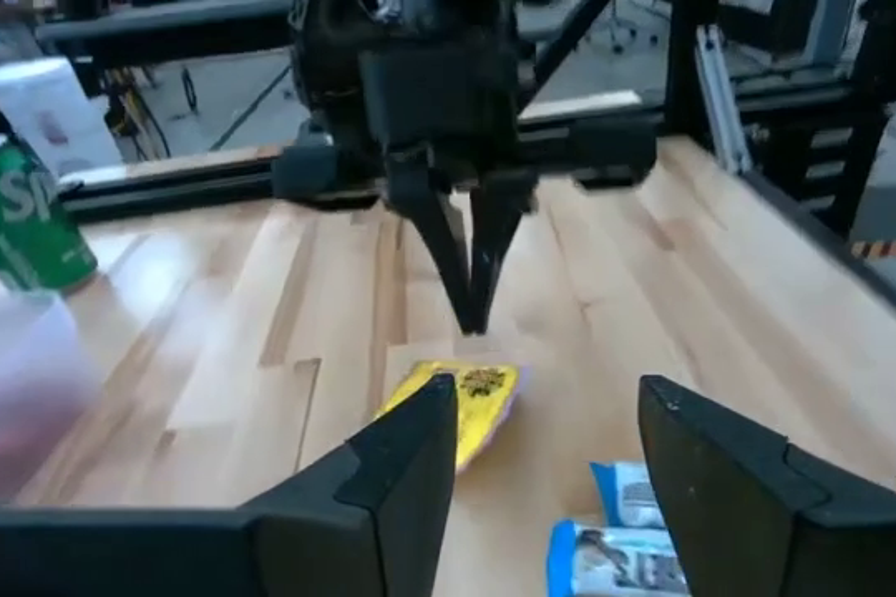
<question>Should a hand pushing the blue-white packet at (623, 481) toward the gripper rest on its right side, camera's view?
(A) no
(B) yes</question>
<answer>B</answer>
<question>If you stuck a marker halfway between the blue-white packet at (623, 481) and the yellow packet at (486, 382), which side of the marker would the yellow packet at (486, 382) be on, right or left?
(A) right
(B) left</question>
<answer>B</answer>
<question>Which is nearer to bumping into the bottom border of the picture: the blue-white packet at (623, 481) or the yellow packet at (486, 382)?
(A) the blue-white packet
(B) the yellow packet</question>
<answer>A</answer>
